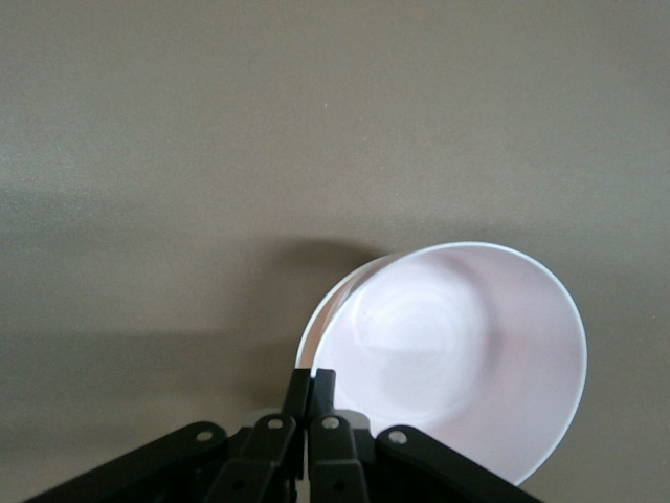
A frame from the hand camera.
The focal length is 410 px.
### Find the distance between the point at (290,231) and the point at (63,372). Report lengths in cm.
13 cm.

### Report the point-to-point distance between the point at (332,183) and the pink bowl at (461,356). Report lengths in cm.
11 cm.

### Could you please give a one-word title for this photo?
Gripping

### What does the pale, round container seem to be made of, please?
It seems to be made of smooth plastic.

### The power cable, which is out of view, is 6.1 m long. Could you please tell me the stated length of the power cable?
6.1 m

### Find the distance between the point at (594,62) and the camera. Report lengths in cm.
25 cm.

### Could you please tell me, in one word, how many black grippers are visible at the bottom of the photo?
One

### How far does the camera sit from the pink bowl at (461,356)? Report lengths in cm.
20 cm.

